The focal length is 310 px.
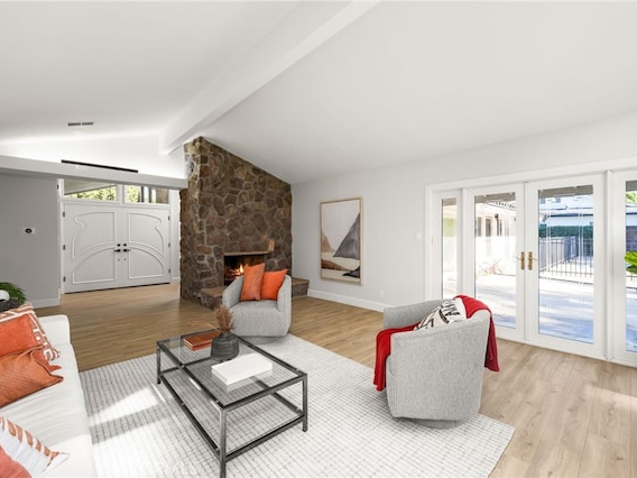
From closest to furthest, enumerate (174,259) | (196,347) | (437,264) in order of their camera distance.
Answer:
1. (196,347)
2. (437,264)
3. (174,259)

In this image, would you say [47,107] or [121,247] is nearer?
[47,107]

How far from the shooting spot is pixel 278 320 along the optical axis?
3494 millimetres

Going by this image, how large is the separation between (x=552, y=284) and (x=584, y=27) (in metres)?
2.52

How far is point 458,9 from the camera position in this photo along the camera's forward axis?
7.38 feet

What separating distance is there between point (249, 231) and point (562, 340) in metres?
5.10

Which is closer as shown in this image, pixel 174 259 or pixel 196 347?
pixel 196 347

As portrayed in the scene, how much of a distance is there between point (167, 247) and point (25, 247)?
315cm

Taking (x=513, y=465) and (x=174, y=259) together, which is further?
(x=174, y=259)

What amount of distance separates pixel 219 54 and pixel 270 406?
10.4 ft

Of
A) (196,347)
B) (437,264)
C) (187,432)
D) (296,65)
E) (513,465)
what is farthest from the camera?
(437,264)

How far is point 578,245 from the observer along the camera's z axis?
329 centimetres

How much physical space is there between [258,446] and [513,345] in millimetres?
3120

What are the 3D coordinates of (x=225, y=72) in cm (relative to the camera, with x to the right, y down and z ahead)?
(-102, -184, 343)

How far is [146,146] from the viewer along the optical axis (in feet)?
18.7

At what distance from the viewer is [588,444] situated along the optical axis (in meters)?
1.86

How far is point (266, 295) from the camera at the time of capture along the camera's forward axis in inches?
152

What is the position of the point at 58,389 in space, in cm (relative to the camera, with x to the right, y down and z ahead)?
(-142, 83, 173)

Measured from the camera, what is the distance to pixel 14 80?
2633 millimetres

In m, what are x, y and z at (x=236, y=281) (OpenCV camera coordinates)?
(-1.04, 0.54, 3.96)

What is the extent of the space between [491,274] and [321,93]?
3.09m

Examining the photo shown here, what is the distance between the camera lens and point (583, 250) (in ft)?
10.6

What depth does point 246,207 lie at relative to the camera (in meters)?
6.10
